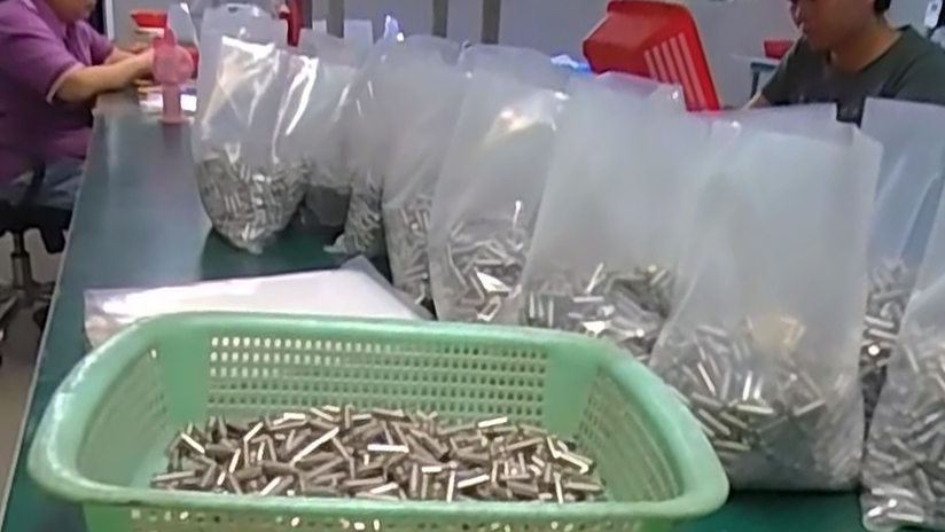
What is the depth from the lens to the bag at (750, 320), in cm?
50.3
